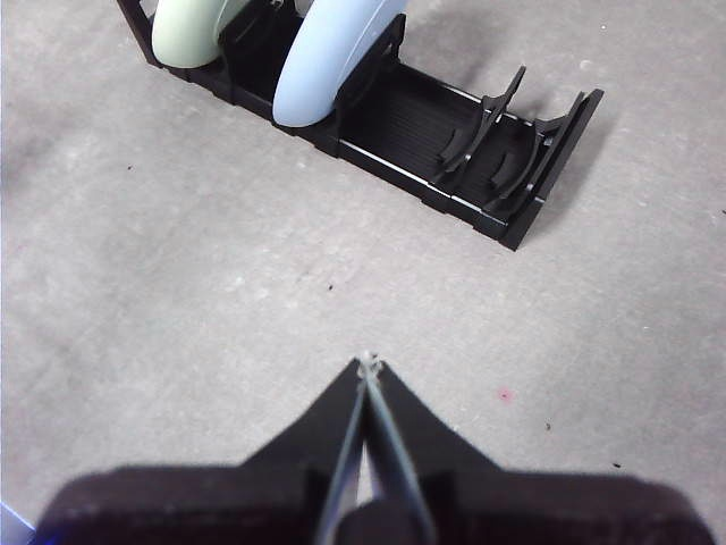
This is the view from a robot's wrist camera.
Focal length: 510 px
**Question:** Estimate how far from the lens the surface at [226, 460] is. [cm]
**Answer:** Maybe 36.9 cm.

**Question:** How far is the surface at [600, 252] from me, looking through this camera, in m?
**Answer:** The surface at [600, 252] sits about 0.433 m away.

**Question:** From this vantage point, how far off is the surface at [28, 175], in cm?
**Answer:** Roughly 45.5 cm.

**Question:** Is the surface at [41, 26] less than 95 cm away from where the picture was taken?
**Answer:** yes

